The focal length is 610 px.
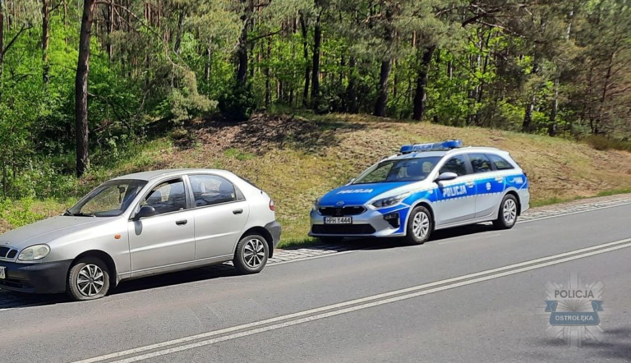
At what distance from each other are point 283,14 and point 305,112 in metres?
6.25

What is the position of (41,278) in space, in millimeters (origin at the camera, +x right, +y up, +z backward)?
(-3272, -1156, -7258)

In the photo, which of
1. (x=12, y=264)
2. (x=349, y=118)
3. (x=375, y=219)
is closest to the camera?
(x=12, y=264)

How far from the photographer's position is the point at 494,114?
130 ft

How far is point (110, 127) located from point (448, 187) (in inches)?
799

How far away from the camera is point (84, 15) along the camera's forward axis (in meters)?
22.0

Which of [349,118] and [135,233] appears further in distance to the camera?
[349,118]

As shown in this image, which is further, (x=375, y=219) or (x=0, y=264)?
(x=375, y=219)

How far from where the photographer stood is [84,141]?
2316 centimetres

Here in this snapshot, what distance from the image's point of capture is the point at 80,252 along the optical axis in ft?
24.7

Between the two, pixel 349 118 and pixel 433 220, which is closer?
pixel 433 220

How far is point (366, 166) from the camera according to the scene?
2344 centimetres

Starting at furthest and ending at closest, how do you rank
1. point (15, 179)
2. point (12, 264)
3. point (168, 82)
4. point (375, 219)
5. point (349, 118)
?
point (349, 118), point (168, 82), point (15, 179), point (375, 219), point (12, 264)

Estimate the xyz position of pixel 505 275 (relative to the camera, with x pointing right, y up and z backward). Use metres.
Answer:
(2.62, -1.29, -8.37)

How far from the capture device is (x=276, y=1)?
2478cm

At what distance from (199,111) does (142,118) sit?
253 centimetres

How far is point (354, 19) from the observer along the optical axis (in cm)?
2683

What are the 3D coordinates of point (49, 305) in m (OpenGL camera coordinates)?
(-3.24, -1.52, -7.41)

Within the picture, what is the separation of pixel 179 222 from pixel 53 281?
1.82m

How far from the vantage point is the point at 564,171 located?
80.6 ft

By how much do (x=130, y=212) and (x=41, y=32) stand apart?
96.9ft

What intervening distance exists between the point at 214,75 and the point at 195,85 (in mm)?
12109

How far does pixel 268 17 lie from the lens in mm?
24938
